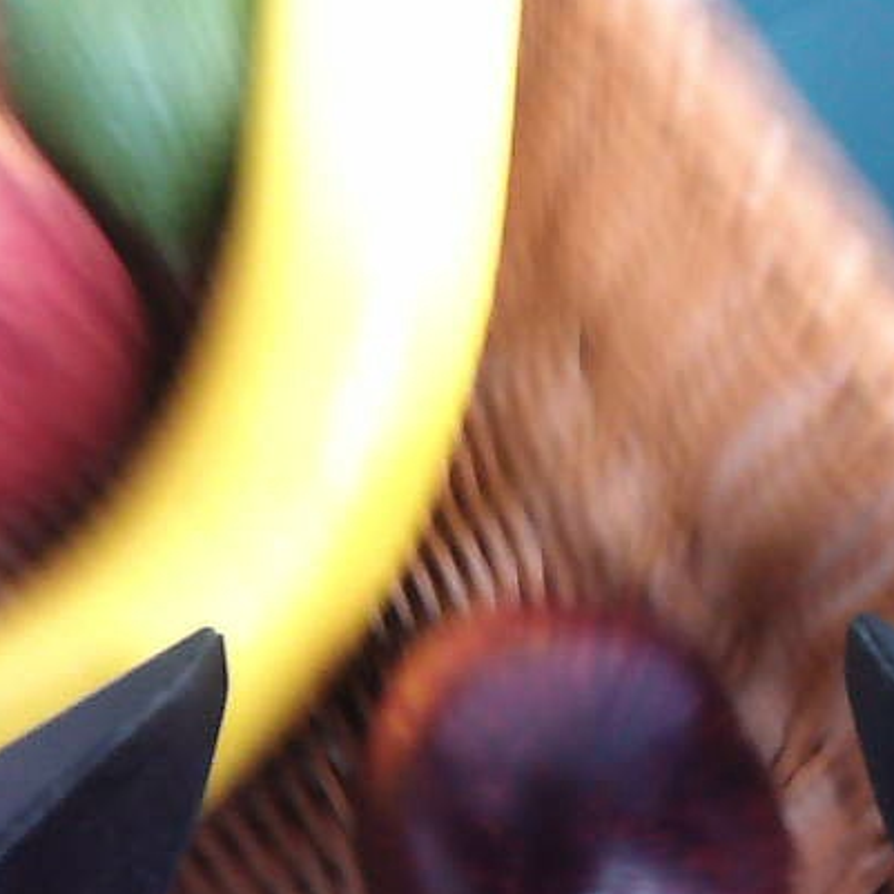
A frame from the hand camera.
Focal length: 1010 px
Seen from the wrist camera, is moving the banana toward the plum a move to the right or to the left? right
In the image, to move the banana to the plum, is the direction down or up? down
